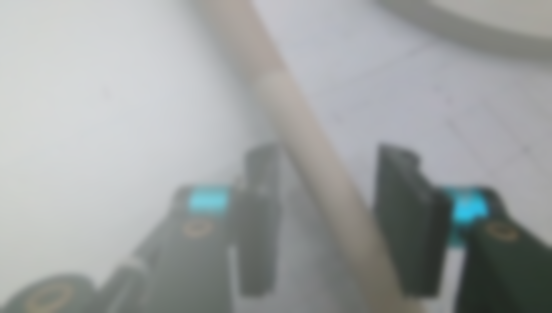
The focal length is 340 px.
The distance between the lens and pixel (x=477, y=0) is 13.9cm.
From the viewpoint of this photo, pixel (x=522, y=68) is 14.1cm away.
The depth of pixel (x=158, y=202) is 11.3cm.
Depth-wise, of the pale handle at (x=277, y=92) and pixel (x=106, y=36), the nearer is the pale handle at (x=277, y=92).
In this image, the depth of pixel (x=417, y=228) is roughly 7.0cm.
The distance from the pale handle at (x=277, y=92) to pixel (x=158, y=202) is 5.3cm.
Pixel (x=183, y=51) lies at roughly 13.6cm from the camera.
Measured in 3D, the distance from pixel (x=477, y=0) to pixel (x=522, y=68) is 3.5cm.
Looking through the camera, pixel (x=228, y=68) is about 13.4cm away.
